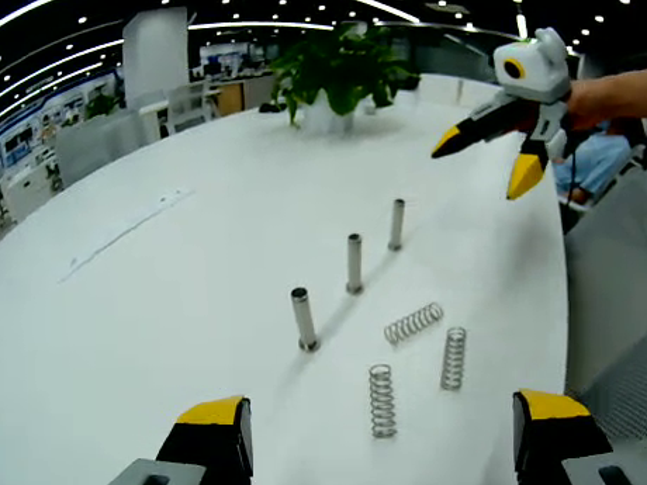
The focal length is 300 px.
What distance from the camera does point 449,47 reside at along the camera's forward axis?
4694mm

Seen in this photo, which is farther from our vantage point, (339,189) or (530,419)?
(339,189)

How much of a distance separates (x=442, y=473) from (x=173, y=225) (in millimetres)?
438

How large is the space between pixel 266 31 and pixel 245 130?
20.666 ft

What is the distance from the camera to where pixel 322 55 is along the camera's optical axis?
2.013ft

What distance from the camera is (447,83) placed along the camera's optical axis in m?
1.346

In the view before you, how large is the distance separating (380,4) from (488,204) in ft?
21.243

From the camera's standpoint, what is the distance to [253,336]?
0.792 feet

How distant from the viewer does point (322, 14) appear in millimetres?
5127

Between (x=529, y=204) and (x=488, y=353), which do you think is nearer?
(x=488, y=353)

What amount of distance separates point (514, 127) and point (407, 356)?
292mm

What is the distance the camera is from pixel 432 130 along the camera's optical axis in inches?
31.72

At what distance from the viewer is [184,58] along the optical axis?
4.533 meters

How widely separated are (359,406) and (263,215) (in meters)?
0.291

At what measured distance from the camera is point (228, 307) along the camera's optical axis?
271 mm

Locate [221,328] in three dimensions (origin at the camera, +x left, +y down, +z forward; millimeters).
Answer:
(94, 74, 250)

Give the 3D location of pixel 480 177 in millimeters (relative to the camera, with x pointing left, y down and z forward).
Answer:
(-295, -129, 505)

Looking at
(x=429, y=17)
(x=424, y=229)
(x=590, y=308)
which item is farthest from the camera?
(x=429, y=17)

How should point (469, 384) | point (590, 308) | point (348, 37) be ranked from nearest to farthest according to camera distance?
1. point (469, 384)
2. point (590, 308)
3. point (348, 37)

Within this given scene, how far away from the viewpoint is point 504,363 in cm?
19.4

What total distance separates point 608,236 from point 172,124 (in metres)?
3.226

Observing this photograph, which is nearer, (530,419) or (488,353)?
(530,419)

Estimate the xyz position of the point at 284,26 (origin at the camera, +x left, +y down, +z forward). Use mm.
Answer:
(1095, -4785, 5331)
